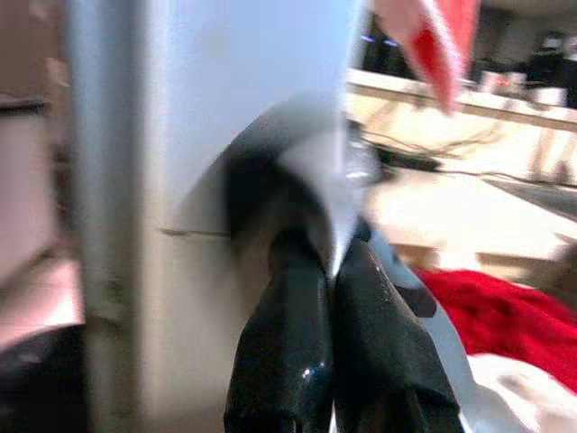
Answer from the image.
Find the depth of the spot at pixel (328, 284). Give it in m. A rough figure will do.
Approximately 0.07 meters.
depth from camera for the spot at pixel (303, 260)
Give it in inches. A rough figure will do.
It's about 3 inches away.
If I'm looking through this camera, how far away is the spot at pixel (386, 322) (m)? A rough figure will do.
The camera is 0.06 meters from the spot at pixel (386, 322).
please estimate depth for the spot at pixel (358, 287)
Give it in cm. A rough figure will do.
The spot at pixel (358, 287) sits about 7 centimeters away.
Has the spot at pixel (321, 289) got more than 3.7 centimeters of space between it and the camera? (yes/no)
Yes
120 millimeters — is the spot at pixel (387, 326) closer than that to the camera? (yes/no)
Yes
